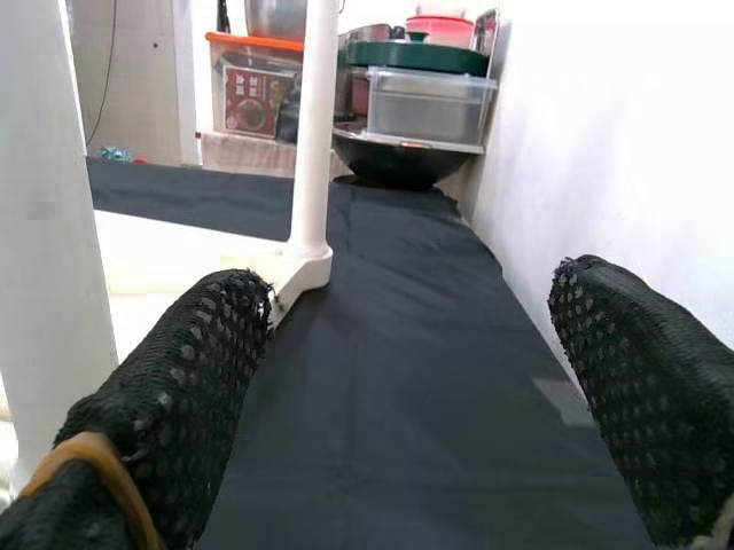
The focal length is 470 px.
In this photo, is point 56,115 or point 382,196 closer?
point 56,115

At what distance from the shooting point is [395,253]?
587 mm

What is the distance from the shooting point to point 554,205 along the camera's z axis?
1.702 ft

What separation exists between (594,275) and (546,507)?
0.218 m

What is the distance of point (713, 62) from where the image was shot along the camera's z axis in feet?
0.984

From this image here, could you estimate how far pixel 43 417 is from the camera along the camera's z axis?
0.149 meters

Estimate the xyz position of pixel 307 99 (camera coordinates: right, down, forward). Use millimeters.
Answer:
(-53, -153, 413)

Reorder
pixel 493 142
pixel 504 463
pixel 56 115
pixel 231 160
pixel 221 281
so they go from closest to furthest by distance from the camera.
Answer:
pixel 221 281, pixel 56 115, pixel 504 463, pixel 493 142, pixel 231 160

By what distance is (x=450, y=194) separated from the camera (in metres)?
1.070

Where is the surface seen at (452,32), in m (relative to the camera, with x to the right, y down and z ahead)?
(0.182, -0.514, 1.002)

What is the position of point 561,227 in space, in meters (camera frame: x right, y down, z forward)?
(0.205, -0.046, 0.492)

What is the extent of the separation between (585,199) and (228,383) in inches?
17.53

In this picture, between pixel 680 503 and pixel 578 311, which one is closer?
pixel 680 503

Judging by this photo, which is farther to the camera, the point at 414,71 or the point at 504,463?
the point at 414,71

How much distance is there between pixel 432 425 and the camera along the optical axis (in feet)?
1.006

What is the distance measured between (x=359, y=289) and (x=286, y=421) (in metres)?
0.210

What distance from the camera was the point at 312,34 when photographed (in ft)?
1.292

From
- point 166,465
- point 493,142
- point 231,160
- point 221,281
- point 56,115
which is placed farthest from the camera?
point 231,160

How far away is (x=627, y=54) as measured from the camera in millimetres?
412

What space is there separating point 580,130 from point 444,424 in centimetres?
34.9

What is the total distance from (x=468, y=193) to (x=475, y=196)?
0.062m

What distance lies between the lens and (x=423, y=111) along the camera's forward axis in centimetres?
93.1
